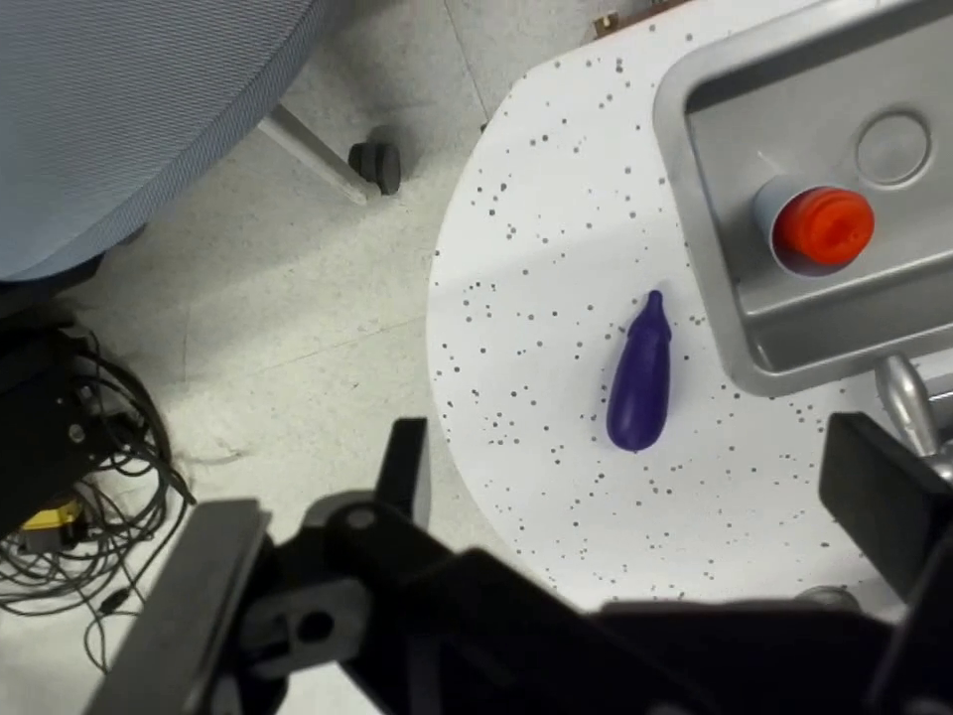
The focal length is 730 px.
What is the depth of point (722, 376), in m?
0.408
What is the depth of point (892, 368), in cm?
36.0
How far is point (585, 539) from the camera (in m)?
0.466
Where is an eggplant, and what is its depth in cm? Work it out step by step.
Location: (640, 386)
Opposite edges: (627, 450), (662, 303)
Apparent size = sqrt((662 - 627)**2 + (450 - 303)**2) = 151 px
Real size ~ 8.0 cm
Distance = focal length * real size / apparent size = 730 * 8.0 / 151 = 38.7 cm
